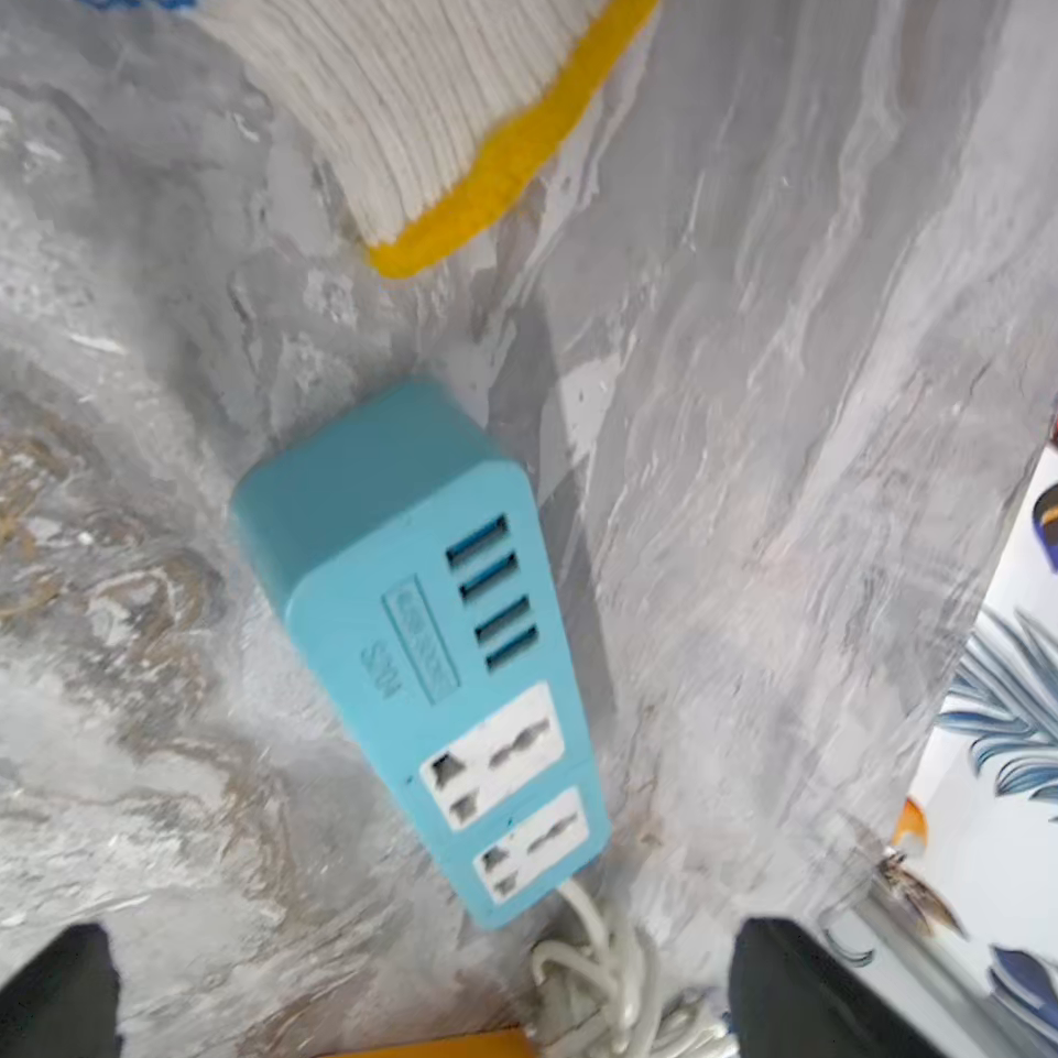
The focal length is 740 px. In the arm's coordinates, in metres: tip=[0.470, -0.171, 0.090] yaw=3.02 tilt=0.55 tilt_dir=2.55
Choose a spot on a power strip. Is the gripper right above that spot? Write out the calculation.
Power strip: at (400, 568)
Spot straight below the gripper: (240, 578)
Error right in the image ≈ 0.021 m
Error up in the image ≈ 0.018 m
Image right, in the arm's axes = (cos(yaw), sin(yaw)) = (cos(3.02), sin(3.02)) = (-0.993, 0.121)
Image up, in the arm's axes = (-sin(yaw), cos(yaw)) = (-0.121, -0.993)
Move = error right · image right + error up · image up = 0.021 · (-0.993, 0.121) + 0.018 · (-0.121, -0.993) = (-0.023, -0.015) m
New position = tip + move = (0.470, -0.171) + (-0.023, -0.015) = (0.447, -0.186) m
Length of the move = √((-0.023)² + (-0.015)²) = 0.027 m
Lined up (within 0.02 m)? 0.027 ≥ 0.02, so no
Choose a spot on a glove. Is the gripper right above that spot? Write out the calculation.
Glove: at (423, 77)
Spot straight below the gripper: (240, 578)
Error right in the image ≈ 0.039 m
Error up in the image ≈ 0.080 m
Image right, in the arm's axes = (cos(yaw), sin(yaw)) = (cos(3.02), sin(3.02)) = (-0.993, 0.121)
Image up, in the arm's axes = (-sin(yaw), cos(yaw)) = (-0.121, -0.993)
Move = error right · image right + error up · image up = 0.039 · (-0.993, 0.121) + 0.080 · (-0.121, -0.993) = (-0.048, -0.075) m
New position = tip + move = (0.470, -0.171) + (-0.048, -0.075) = (0.422, -0.246) m
Length of the move = √((-0.048)² + (-0.075)²) = 0.089 m
Lined up (within 0.02 m)? 0.089 ≥ 0.02, so no
